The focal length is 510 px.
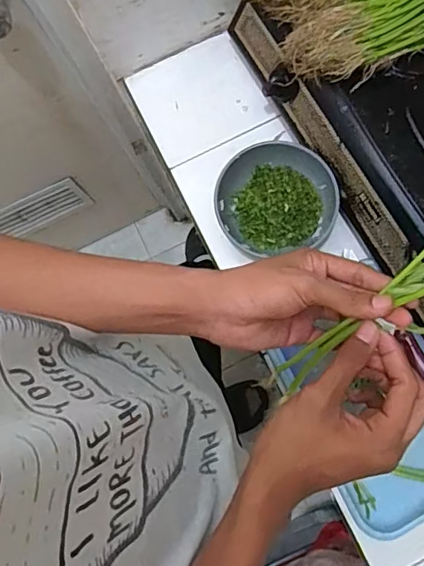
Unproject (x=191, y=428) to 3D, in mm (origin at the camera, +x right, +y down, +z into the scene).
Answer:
(-15, 112, 421)

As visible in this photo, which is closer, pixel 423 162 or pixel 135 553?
pixel 135 553

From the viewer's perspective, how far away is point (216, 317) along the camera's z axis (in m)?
0.379

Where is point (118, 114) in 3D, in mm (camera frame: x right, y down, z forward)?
(-178, -323, 971)

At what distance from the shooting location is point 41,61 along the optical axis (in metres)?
0.778

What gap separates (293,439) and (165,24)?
60.4cm

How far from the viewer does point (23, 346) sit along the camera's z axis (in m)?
0.329

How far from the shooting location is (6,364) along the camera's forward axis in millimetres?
315

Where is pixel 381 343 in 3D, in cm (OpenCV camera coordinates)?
(12.1, 4.3, 36.4)

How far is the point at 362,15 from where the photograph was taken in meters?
0.554

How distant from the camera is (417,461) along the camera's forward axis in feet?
2.121

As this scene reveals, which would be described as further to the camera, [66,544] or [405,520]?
[405,520]

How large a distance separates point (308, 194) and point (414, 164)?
0.152 meters

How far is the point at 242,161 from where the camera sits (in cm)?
67.3

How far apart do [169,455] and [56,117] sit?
2.427ft

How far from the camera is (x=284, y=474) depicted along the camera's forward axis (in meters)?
0.353

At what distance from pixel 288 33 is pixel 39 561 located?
0.595 metres

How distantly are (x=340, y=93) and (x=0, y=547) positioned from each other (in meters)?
0.557

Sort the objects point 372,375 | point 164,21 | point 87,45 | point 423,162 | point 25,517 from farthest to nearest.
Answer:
point 87,45 → point 164,21 → point 423,162 → point 372,375 → point 25,517

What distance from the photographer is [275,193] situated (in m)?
0.665

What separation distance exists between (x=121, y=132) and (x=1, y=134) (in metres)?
0.218

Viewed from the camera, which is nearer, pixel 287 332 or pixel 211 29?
pixel 287 332

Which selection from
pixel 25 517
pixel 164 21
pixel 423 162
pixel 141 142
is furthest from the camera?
pixel 141 142
